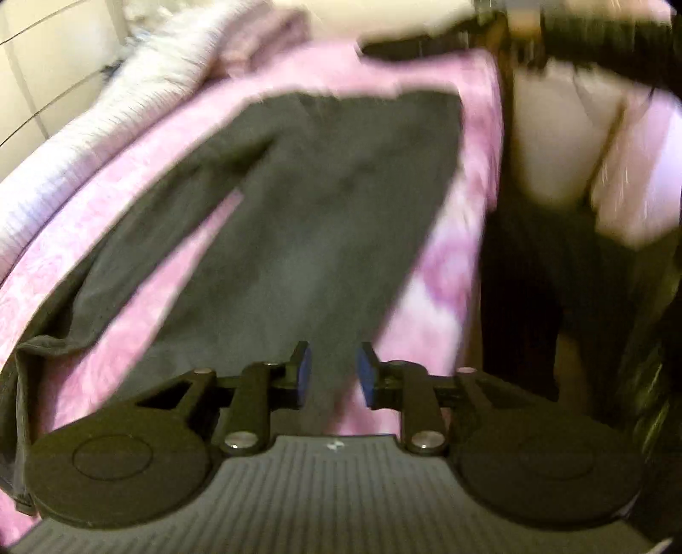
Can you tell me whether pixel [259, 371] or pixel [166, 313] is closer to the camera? Pixel [259, 371].
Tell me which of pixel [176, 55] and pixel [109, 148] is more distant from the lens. Pixel [176, 55].
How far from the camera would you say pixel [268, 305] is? 0.247 m.
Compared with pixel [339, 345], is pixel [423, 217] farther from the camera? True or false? True.
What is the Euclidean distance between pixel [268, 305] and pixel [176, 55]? 0.947 m.
